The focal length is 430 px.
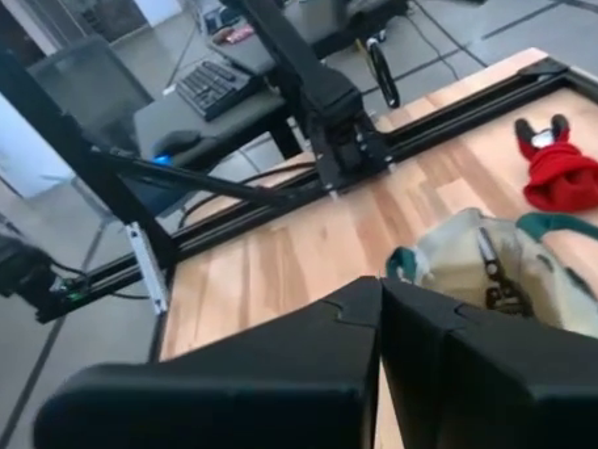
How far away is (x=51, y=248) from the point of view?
3.35 metres

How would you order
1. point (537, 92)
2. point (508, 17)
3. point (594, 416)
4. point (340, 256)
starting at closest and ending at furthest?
point (594, 416) → point (340, 256) → point (537, 92) → point (508, 17)

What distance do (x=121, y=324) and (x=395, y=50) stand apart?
9.273 feet

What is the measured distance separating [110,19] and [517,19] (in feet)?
12.60

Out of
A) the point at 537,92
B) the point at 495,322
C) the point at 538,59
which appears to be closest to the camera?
the point at 495,322

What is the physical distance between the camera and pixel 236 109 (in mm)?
1048

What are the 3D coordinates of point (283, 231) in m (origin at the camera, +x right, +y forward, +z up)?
(-0.023, 0.707, -0.012)

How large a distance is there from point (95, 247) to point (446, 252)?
3.11 metres

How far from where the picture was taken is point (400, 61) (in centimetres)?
323.1

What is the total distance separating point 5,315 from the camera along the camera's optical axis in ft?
9.50

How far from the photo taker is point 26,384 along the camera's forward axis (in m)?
2.25

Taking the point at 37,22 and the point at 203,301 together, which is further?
the point at 37,22

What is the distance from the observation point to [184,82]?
137.0 centimetres

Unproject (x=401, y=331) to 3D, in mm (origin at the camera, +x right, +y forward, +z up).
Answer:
(20, 81, -21)

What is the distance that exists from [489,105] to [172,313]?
614 millimetres

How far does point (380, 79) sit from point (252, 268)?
109.4cm

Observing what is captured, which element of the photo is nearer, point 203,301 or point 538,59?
point 203,301

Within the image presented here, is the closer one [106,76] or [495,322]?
[495,322]

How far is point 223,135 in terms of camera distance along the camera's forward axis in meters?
0.97

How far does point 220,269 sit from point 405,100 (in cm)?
237.5

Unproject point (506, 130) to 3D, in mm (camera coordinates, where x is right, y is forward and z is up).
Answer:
(328, 642, 148)

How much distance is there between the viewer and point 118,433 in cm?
4.1

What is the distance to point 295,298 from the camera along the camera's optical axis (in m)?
0.58
